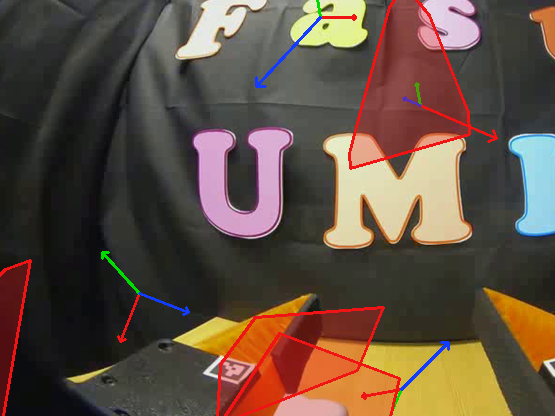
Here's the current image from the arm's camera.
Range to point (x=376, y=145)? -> 640 mm
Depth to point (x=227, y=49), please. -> 787 mm
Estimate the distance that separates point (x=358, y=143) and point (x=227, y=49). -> 519 mm
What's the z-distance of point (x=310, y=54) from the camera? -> 695 mm
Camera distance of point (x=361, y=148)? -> 649 mm
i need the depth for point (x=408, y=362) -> 594 mm
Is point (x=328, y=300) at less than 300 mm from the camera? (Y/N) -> N
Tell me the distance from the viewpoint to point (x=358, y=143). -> 651 mm
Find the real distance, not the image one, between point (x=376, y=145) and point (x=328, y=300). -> 456 mm
